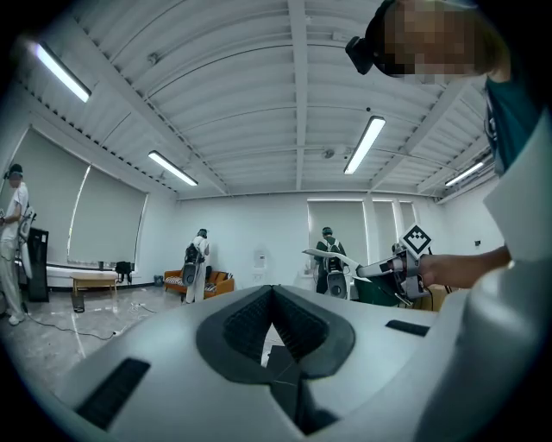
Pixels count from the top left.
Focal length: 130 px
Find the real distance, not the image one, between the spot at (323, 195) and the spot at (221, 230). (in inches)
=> About 121.1 in
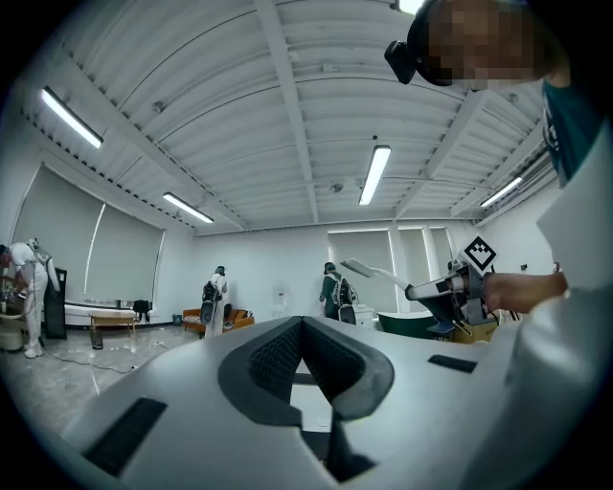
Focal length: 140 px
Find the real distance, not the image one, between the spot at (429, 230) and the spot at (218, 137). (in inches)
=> About 202.8 in
